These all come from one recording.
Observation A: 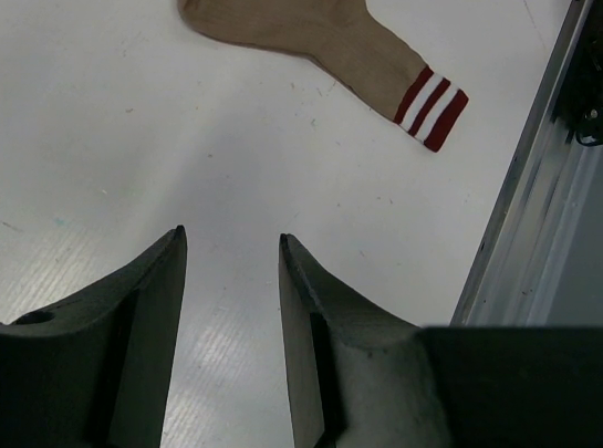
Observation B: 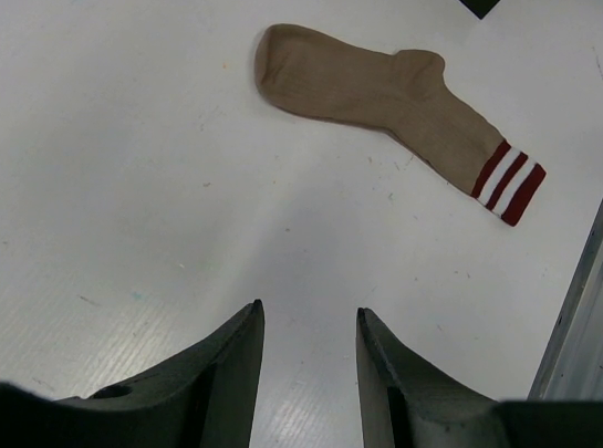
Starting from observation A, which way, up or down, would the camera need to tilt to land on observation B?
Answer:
Up.
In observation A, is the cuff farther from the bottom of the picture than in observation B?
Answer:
Yes.
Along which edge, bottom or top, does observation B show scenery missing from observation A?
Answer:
Top.
